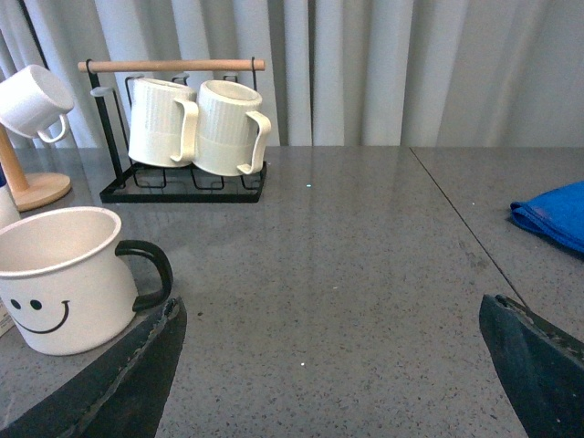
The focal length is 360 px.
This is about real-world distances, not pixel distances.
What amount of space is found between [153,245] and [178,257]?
111 mm

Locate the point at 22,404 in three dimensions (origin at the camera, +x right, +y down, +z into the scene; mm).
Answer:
(-184, 124, 246)

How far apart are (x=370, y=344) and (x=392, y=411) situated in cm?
5.5

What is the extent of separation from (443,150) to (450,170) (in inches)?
4.15

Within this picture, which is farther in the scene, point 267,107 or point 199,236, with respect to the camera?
point 267,107

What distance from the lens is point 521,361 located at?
3.27 inches

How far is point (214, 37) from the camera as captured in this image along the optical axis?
636mm

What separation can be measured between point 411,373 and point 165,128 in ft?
1.22

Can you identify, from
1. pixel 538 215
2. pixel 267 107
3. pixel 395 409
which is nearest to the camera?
pixel 395 409

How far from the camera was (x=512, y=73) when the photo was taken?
662 mm

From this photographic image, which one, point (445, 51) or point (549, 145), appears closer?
point (445, 51)

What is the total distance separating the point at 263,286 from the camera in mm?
346

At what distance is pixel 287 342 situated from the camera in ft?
0.94

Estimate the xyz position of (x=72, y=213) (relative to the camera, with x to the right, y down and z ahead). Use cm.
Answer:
(-18.6, -0.9, 30.4)

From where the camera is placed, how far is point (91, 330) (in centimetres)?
26.9

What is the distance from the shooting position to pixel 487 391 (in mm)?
249

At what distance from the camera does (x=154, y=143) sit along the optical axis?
17.44 inches

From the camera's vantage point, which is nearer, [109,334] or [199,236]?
[109,334]

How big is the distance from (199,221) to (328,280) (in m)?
0.20

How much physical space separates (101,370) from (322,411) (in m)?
0.20

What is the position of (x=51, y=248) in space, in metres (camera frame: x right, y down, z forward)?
(-0.205, 0.021, 0.306)

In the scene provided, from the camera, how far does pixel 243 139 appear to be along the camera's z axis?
1.423ft

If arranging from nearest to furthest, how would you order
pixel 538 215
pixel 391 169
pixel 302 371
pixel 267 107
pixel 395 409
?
pixel 395 409 < pixel 302 371 < pixel 538 215 < pixel 391 169 < pixel 267 107
